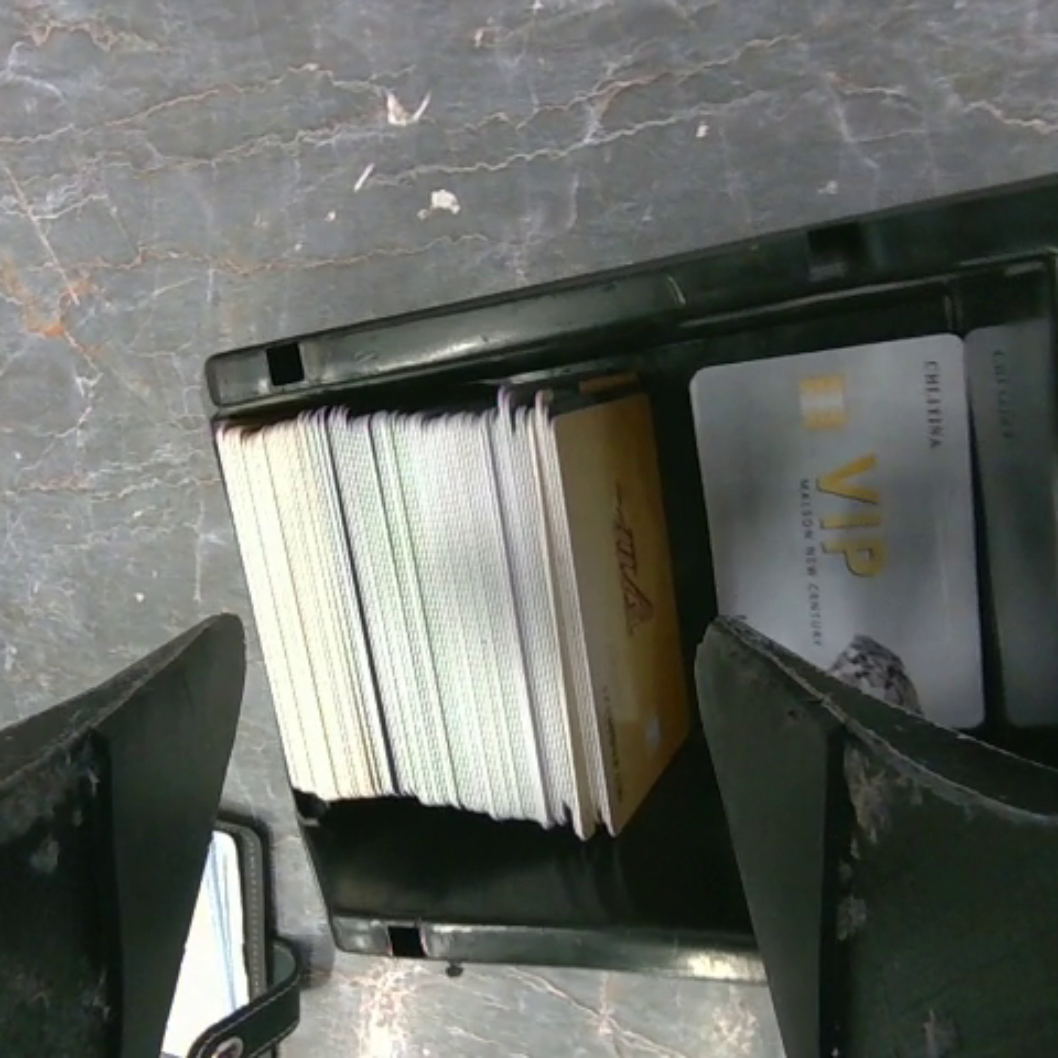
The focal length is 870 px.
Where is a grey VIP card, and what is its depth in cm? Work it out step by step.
Position in the image: (832, 452)
Opposite edges: (712, 554), (973, 530)
Size in pixels = √((973 - 712)² + (554 - 530)²) = 262 px
Actual size ≈ 5.6 cm
Distance from the camera = focal length × actual size / size in pixels = 870 × 5.6 / 262 = 18.6 cm
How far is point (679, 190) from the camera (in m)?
0.195
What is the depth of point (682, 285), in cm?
12.5
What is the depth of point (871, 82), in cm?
17.8
